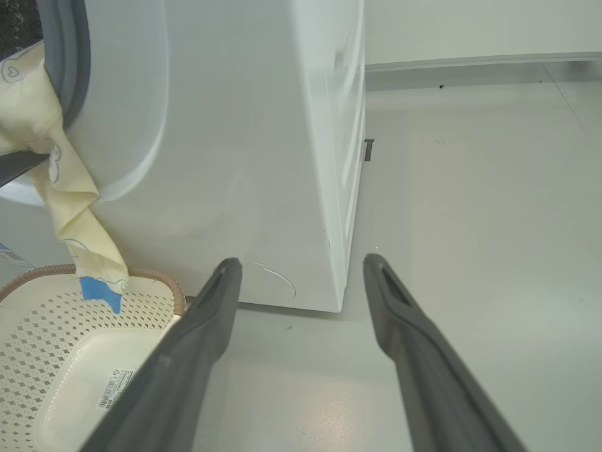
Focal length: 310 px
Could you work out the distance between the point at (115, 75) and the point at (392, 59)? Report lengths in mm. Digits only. 670
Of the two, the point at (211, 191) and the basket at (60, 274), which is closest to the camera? point at (211, 191)
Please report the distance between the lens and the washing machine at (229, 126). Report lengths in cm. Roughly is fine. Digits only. 21
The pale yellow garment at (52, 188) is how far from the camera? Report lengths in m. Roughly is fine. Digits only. 0.30
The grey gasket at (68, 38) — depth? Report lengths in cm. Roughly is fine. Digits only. 20
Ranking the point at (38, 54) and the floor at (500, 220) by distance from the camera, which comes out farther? floor at (500, 220)
